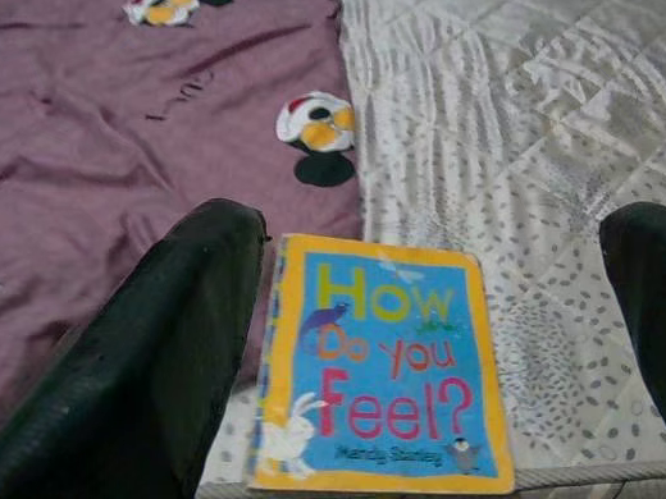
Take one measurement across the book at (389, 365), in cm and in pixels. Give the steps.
Actual size ≈ 16.4 cm
Edge pixels: (261, 361), (494, 369)
Size in pixels = sqrt((494 - 261)^2 + (369 - 361)^2) = 233 px
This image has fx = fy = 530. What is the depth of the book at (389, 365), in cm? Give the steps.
Depth = focal length * actual size / size in pixels = 530 * 16.4 / 233 = 37.3 cm
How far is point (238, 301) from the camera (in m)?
0.088
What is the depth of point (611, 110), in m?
0.581
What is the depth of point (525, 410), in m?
0.368
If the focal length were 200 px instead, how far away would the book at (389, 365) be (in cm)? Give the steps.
Depth = focal length * actual size / size in pixels = 200 * 16.4 / 233 = 14.1 cm
